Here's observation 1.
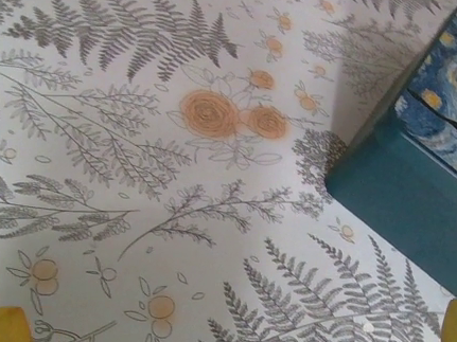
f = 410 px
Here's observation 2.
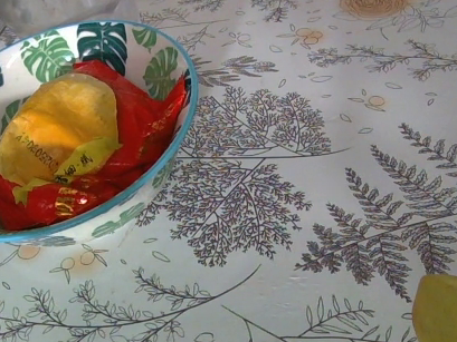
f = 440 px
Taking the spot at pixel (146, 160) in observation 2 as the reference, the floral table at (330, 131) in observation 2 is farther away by 1.7 inches.
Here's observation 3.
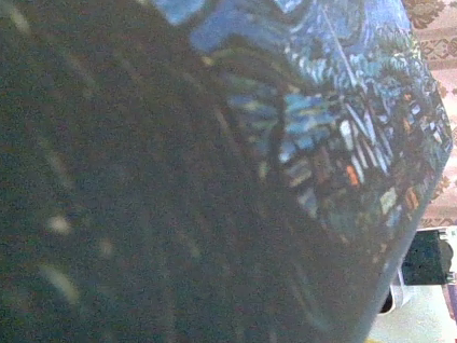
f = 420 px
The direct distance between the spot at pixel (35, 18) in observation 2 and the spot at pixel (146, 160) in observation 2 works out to 4.1 inches.
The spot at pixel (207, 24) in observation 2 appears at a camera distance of 11.4 inches.
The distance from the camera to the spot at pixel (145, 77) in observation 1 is 10.8 inches.
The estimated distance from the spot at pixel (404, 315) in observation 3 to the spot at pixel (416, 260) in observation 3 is 0.9 inches.
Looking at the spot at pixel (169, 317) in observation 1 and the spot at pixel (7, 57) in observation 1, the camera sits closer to the spot at pixel (169, 317) in observation 1.
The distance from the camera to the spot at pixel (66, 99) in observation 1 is 9.7 inches.
